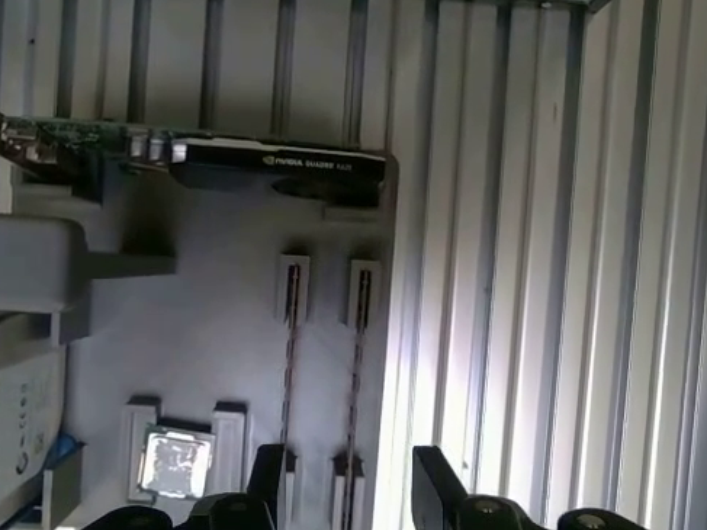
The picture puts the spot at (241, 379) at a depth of 30.2 centimetres.
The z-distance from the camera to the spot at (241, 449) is 29.5 centimetres.
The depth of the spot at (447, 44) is 31.7 centimetres.
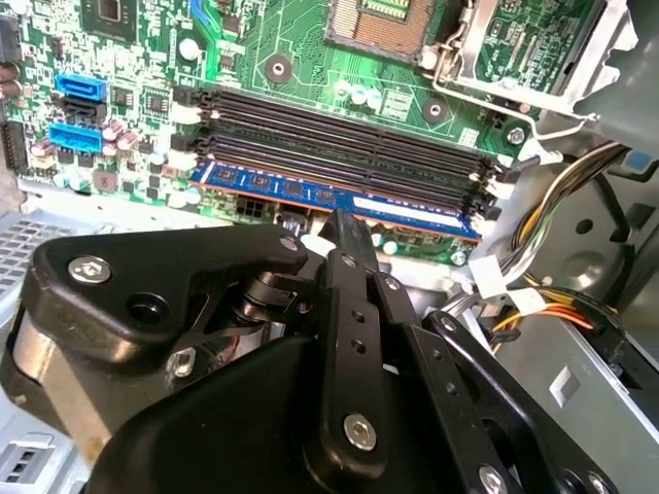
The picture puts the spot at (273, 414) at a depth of 6.8 centimetres.
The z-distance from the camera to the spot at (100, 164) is 20.0 centimetres.
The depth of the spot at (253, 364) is 7.6 centimetres.
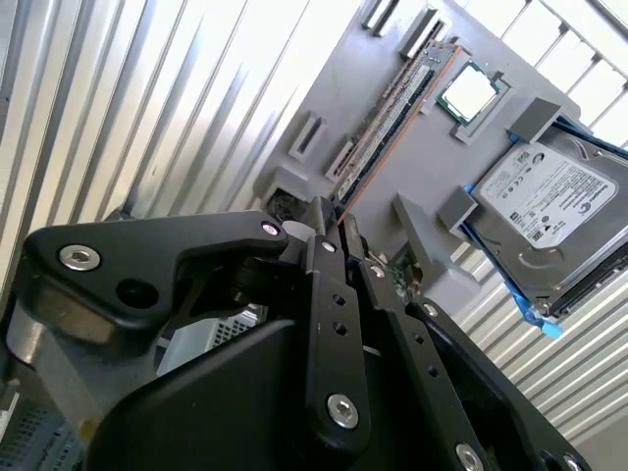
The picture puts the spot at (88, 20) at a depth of 29.4 centimetres.
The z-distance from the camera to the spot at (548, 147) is 29.5 centimetres.
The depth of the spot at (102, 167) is 35.1 centimetres.
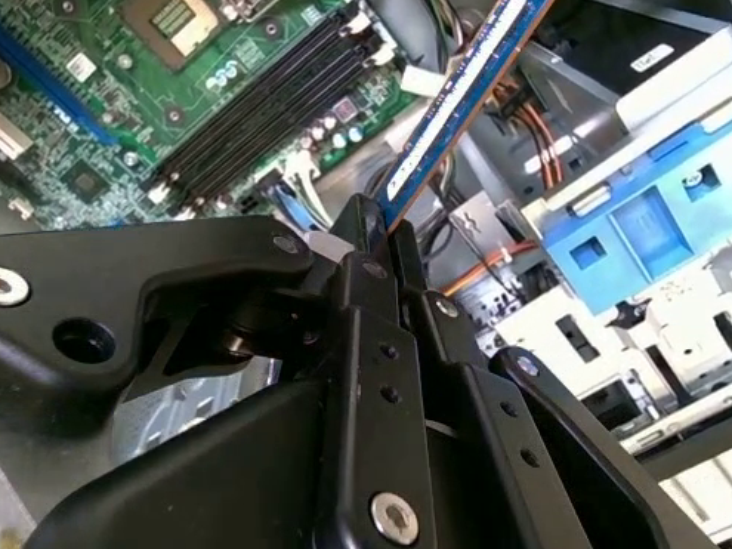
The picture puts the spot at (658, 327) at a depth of 24.4 centimetres.
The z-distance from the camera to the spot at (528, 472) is 8.0 centimetres.
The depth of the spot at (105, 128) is 33.2 centimetres.
